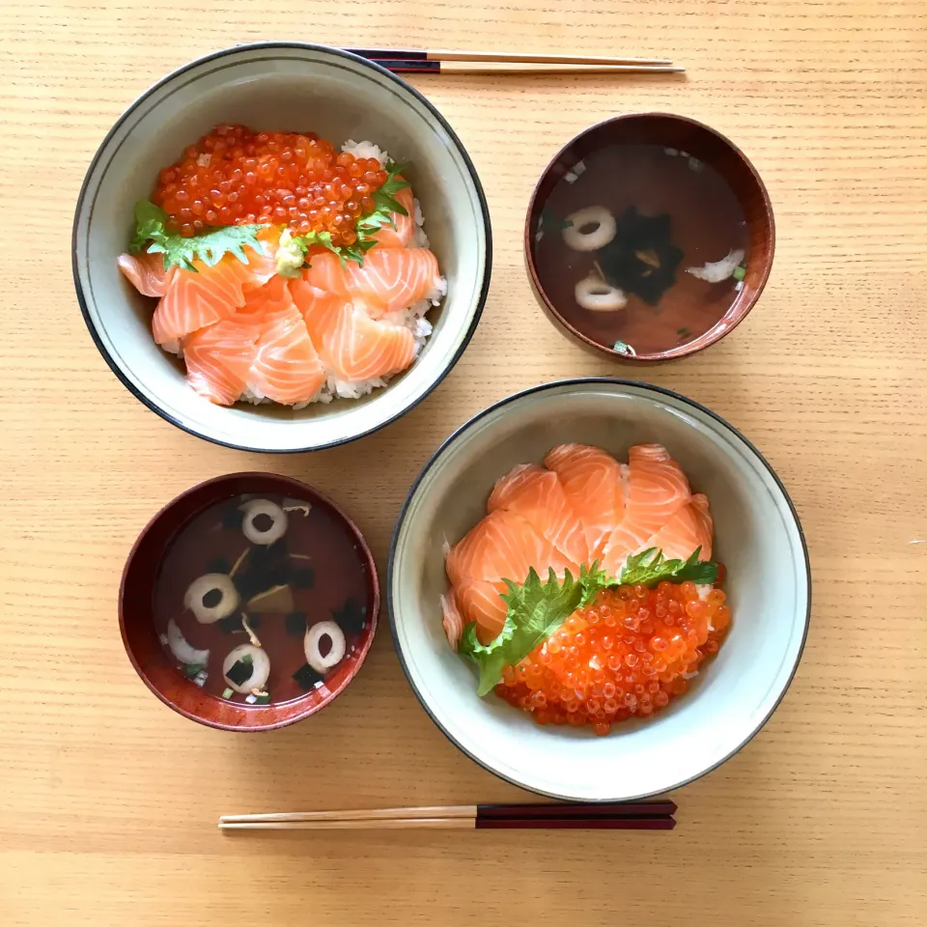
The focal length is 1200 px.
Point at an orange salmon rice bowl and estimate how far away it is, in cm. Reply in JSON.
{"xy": [281, 247], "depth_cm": 53.8}
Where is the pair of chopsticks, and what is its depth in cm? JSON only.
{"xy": [466, 819], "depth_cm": 58.5}
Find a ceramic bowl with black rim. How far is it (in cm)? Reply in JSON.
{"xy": [737, 545], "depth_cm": 56.0}
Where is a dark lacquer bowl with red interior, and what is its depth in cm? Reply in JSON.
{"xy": [248, 603], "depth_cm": 59.0}
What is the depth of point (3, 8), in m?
0.588
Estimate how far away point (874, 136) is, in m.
0.593
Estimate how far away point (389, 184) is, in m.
0.559
